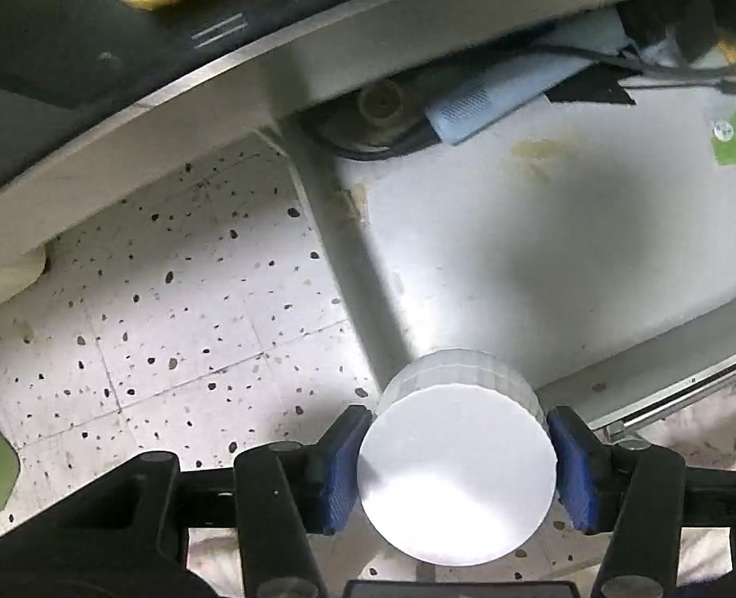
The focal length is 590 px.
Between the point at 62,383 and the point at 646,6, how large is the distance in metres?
1.051

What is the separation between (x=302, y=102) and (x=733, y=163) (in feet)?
1.262

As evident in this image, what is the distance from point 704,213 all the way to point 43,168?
1.481 ft

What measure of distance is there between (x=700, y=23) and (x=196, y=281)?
2.617 feet

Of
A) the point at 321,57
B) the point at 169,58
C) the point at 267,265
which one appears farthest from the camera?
the point at 267,265

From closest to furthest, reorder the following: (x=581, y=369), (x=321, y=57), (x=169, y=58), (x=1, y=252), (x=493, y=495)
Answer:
(x=493, y=495) → (x=169, y=58) → (x=321, y=57) → (x=1, y=252) → (x=581, y=369)

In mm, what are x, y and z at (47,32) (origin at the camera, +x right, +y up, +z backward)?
(-104, 81, -151)

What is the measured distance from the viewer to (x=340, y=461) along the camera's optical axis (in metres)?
0.115

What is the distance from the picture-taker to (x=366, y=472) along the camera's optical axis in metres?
0.125

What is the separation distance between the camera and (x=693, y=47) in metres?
0.351

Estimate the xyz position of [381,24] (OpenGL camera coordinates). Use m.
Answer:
(0.002, 0.080, -0.158)

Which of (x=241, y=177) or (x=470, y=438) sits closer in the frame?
(x=470, y=438)

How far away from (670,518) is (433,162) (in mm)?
397

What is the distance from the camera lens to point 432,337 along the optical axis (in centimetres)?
44.9

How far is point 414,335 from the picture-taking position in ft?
1.479

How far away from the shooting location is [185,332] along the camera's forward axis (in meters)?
0.930

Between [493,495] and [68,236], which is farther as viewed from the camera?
[68,236]

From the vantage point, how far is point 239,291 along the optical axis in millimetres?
914

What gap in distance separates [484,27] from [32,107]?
153mm

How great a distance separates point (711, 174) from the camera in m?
0.412

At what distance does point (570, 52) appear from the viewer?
0.375m

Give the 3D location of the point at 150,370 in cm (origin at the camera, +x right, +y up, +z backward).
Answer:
(-37.0, -12.0, -94.2)
